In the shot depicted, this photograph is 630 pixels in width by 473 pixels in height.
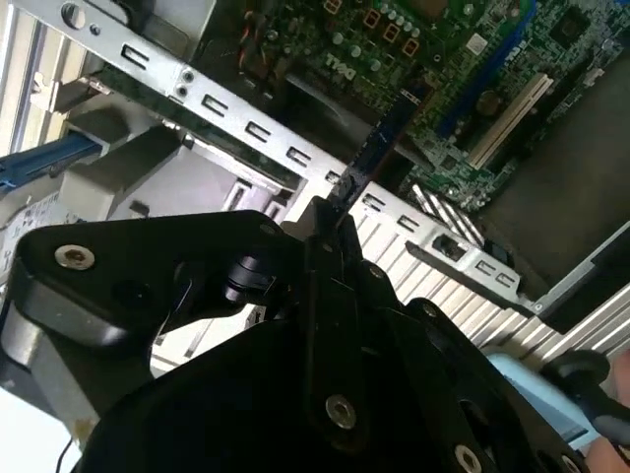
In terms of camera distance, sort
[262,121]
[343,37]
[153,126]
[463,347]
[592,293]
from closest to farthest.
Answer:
[463,347] < [262,121] < [592,293] < [343,37] < [153,126]

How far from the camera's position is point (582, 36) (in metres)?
0.297

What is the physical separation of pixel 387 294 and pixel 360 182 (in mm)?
46

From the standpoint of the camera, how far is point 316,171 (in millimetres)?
188

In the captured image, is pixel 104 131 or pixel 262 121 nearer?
pixel 262 121

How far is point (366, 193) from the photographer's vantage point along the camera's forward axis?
0.193m

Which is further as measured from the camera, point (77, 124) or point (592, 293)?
point (77, 124)

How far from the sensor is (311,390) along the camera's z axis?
0.064 meters

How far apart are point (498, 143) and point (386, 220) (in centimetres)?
18.5

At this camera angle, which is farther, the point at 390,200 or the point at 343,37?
the point at 343,37

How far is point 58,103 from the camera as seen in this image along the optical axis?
22.5cm

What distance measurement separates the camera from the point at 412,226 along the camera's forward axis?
201 mm

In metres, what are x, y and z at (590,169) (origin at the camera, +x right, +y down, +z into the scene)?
(0.200, -0.048, 0.279)

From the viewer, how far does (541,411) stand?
0.483m

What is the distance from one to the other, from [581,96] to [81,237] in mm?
378

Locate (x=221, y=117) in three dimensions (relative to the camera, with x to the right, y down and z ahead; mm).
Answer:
(-42, -54, 177)

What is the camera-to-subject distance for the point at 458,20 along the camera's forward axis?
0.293m

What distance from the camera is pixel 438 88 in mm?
316

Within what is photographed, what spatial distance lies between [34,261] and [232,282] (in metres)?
0.047

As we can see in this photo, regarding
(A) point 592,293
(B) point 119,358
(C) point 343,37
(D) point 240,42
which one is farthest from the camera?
(C) point 343,37

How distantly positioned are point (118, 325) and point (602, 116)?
13.92 inches

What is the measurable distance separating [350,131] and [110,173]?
0.500 ft

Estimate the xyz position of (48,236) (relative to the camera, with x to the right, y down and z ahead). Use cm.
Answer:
(-5.0, 0.0, 7.2)
